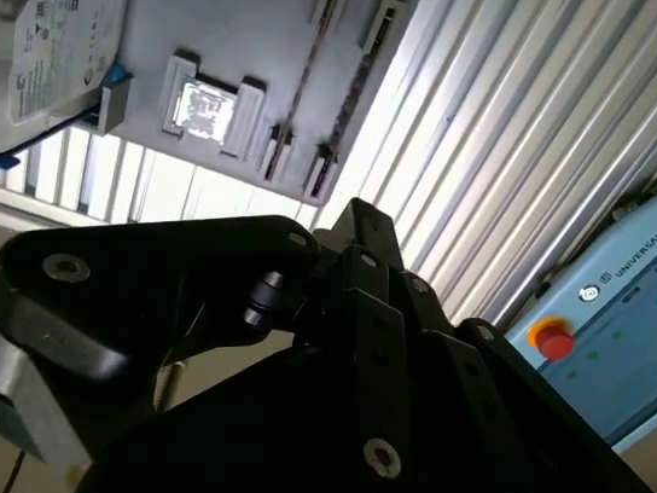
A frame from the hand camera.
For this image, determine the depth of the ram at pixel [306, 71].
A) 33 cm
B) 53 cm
A) 33 cm
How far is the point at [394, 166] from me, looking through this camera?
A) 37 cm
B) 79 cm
A) 37 cm
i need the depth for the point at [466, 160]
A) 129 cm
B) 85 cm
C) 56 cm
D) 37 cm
D) 37 cm
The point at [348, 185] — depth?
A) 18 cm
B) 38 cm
B) 38 cm
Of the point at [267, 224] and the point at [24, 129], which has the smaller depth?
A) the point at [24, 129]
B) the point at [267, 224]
B) the point at [267, 224]
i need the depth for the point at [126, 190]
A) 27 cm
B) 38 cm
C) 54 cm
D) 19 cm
B) 38 cm
